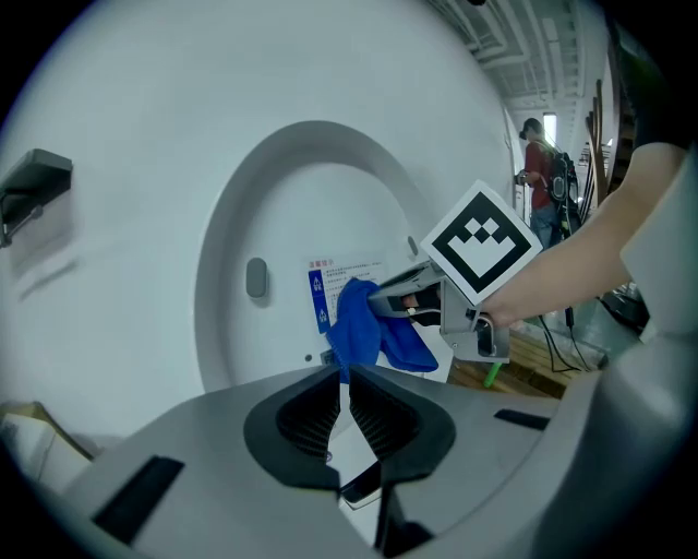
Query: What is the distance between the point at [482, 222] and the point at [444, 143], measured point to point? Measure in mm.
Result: 598 mm.
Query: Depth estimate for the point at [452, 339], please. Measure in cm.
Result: 15.3 cm.
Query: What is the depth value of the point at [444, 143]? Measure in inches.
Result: 16.7 in.
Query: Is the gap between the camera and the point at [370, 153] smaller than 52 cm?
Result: Yes.
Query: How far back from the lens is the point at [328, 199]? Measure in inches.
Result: 8.3 in.
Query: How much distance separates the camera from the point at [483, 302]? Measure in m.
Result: 0.131 m.
